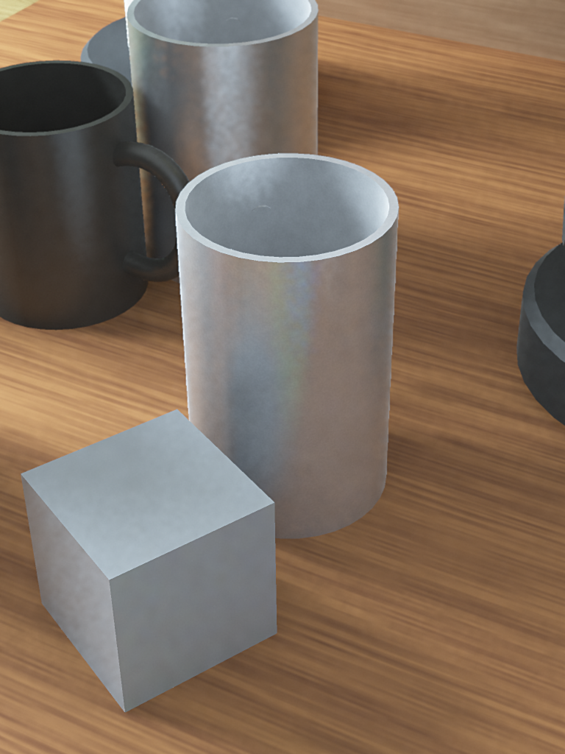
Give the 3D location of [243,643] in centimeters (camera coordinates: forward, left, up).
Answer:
(42.6, 1.2, -8.4)

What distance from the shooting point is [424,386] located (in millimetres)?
540

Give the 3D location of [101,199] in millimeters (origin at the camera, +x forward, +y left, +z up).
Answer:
(548, 73, 72)

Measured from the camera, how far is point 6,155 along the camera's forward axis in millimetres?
528

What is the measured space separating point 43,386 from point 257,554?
169 mm

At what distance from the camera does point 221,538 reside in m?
0.395

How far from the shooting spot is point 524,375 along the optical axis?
533 mm

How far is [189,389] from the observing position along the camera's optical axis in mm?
462

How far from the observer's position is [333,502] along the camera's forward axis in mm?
464

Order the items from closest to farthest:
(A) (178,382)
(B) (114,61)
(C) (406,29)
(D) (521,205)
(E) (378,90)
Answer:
(A) (178,382)
(D) (521,205)
(B) (114,61)
(E) (378,90)
(C) (406,29)

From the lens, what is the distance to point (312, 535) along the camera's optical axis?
1.541ft

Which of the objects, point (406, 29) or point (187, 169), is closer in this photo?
point (187, 169)

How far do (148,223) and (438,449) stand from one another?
0.181 m

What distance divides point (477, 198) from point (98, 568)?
351mm

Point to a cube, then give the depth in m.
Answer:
[153,555], 0.383 m

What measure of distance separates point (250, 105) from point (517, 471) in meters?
0.183

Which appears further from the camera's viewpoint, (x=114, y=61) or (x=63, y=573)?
(x=114, y=61)

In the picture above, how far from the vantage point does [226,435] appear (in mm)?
451
